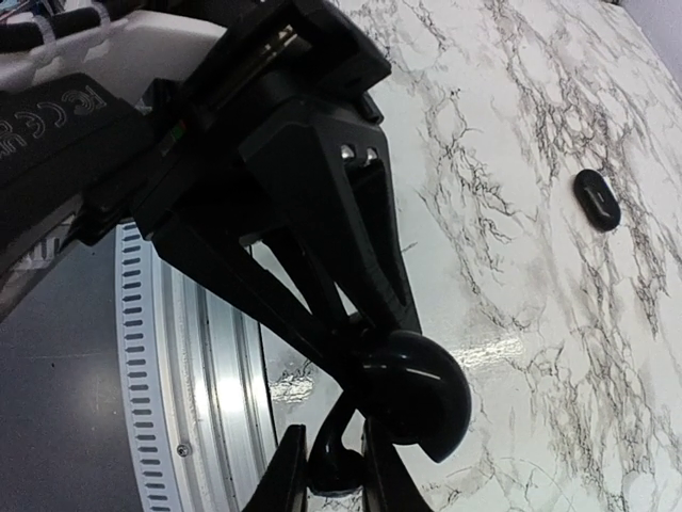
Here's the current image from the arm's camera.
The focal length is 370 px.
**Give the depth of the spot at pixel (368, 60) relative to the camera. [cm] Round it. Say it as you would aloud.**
Ten centimetres

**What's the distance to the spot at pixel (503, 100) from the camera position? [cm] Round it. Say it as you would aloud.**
Thirty-five centimetres

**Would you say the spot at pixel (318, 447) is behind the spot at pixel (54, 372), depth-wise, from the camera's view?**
No

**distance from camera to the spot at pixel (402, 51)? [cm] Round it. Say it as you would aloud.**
Thirty-six centimetres

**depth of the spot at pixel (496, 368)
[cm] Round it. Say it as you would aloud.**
Twenty-seven centimetres

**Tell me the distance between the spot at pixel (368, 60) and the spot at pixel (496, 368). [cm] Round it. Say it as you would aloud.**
Twenty-six centimetres

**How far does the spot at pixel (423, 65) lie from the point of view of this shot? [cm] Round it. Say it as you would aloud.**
Thirty-six centimetres

